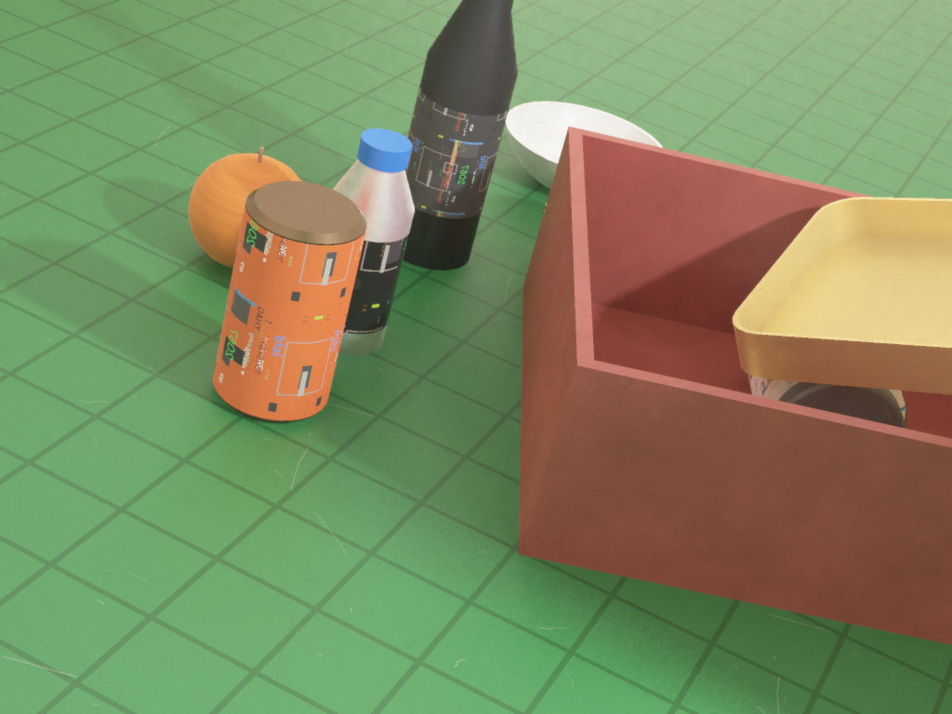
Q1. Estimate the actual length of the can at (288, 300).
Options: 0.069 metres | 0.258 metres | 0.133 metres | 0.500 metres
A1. 0.133 metres

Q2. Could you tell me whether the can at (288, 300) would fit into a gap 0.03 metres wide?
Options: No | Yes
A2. No

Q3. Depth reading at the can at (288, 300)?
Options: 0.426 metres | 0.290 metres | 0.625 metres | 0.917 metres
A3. 0.917 metres

